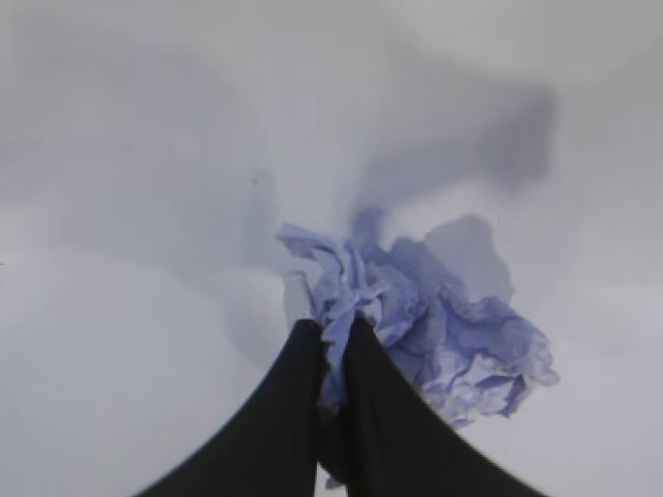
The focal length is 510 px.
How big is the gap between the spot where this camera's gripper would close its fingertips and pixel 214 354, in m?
0.05

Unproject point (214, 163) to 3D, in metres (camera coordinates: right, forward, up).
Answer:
(-0.033, 0.141, 0.018)

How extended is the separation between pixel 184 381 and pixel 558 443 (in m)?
0.12

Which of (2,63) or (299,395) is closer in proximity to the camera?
(299,395)

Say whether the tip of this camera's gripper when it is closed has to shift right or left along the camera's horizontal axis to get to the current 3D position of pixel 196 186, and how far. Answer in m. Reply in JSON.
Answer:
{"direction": "left", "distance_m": 0.037}

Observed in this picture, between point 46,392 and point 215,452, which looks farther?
point 46,392

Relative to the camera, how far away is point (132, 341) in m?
0.15

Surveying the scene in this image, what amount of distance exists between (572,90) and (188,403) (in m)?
0.15

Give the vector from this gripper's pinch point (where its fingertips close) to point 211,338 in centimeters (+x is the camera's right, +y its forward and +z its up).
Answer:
(-3.6, 3.5, -0.8)

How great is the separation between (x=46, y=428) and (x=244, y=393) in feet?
0.21

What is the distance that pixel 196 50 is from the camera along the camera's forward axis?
13.3 cm

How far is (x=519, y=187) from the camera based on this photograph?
146 mm

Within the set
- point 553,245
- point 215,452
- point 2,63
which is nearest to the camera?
point 215,452

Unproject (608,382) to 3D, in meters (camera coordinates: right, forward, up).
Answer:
(0.089, 0.166, -0.050)

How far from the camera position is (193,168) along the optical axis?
141 mm

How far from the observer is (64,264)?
148mm

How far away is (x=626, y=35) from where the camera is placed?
136 millimetres

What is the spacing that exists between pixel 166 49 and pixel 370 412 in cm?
10.4

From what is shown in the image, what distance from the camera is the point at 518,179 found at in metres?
0.15

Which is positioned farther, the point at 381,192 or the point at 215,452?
the point at 381,192

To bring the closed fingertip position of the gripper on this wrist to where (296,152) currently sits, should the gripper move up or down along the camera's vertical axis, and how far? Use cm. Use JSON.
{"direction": "up", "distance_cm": 4.7}

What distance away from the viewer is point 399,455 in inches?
2.65

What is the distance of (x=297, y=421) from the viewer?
76 mm

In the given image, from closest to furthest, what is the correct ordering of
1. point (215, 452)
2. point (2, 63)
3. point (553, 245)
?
point (215, 452) < point (2, 63) < point (553, 245)

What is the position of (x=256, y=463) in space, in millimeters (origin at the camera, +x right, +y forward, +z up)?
(-10, 66, -30)

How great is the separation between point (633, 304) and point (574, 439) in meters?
0.05

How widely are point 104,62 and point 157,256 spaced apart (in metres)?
0.05
